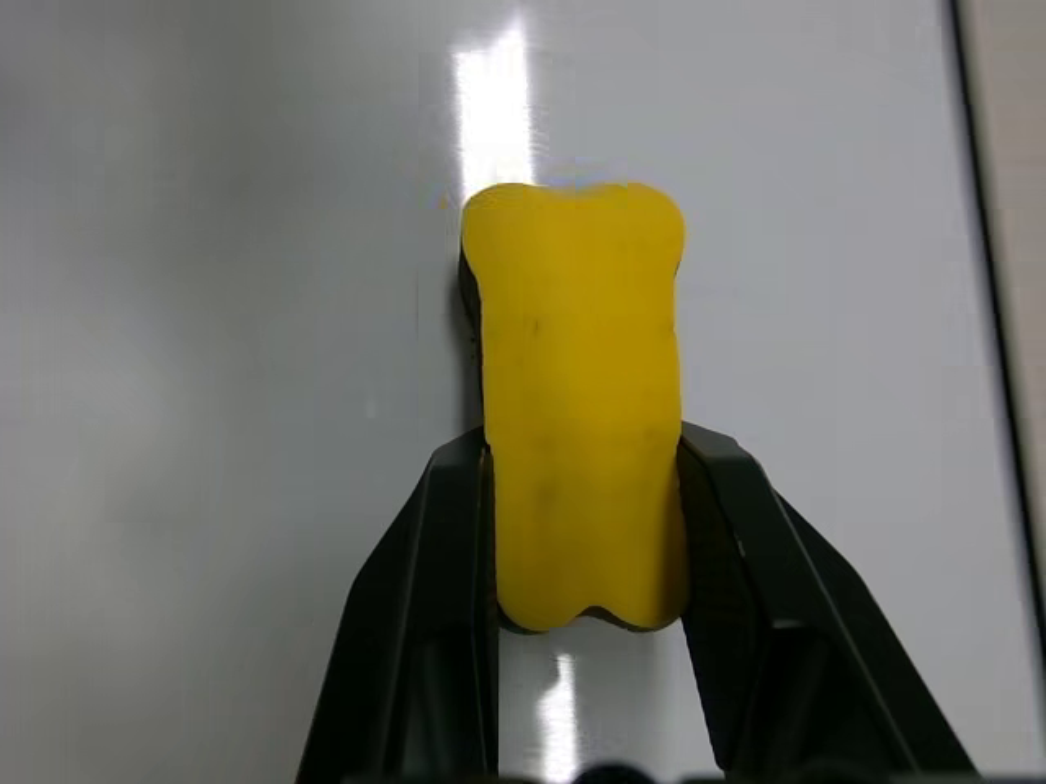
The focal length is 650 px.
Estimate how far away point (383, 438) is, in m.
0.109
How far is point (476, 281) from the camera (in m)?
0.094
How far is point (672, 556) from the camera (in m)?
0.085
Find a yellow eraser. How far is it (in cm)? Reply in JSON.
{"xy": [572, 268], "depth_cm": 9.4}
